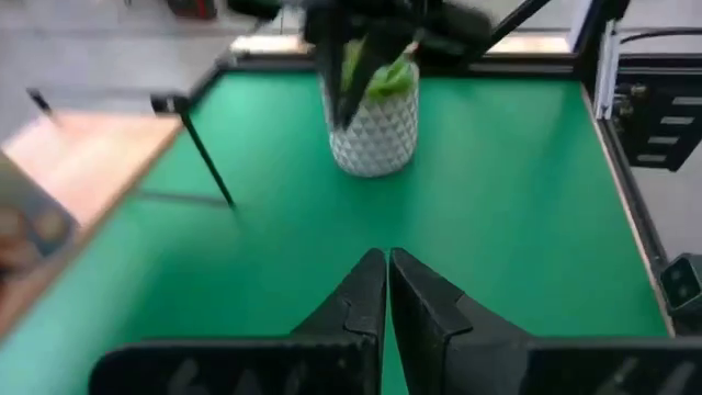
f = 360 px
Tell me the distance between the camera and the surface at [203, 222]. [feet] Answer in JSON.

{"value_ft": 1.6}

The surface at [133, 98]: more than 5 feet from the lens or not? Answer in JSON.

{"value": true}

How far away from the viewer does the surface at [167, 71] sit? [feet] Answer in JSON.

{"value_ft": 8.8}

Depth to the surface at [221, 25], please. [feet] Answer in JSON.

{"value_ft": 10.6}

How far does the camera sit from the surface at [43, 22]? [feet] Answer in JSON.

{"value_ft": 12.0}

